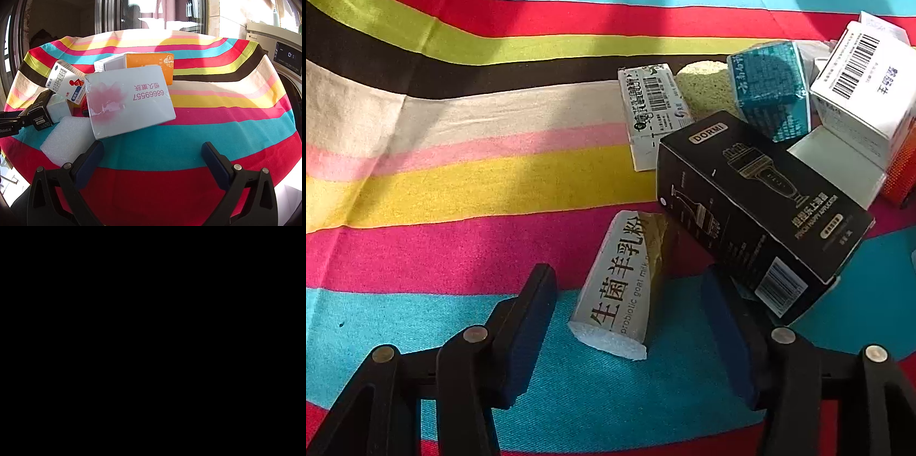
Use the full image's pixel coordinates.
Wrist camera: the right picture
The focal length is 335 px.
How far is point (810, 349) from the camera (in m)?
0.065
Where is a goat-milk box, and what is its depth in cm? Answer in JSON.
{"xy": [619, 285], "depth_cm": 10.6}
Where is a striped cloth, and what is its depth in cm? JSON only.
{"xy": [426, 112], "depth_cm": 22.0}
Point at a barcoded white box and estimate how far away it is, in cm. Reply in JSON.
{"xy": [868, 80], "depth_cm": 9.5}
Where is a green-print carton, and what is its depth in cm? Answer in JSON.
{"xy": [652, 115], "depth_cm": 16.5}
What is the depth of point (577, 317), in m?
0.100
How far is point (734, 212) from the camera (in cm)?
10.6
